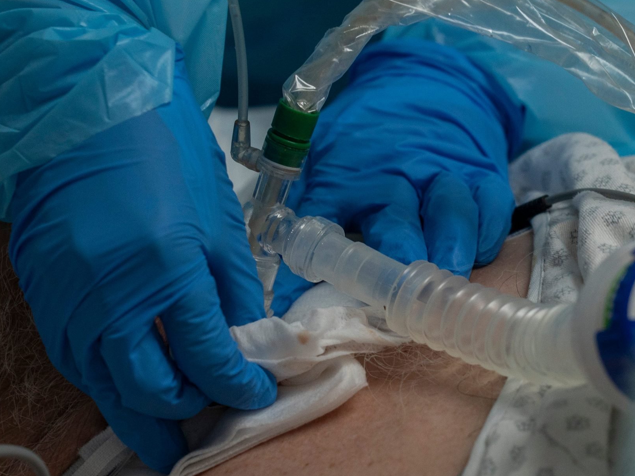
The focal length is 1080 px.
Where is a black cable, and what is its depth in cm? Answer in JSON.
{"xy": [608, 193], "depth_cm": 47.5}
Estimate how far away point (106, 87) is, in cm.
41.8
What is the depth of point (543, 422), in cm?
37.4
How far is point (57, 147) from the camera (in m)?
0.415
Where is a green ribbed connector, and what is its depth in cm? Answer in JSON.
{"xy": [290, 136], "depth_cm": 44.2}
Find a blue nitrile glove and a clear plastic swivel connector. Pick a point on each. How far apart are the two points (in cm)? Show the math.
Blue nitrile glove: pixel (142, 271), depth ≈ 40.1 cm
Clear plastic swivel connector: pixel (262, 213), depth ≈ 45.7 cm
Gap across the image ≈ 4.4 cm
Depth gap = 45.7 - 40.1 = 5.6 cm
Distance = √(gap across the image² + depth gap²) = √(4.4² + 5.6²) = 7.1 cm
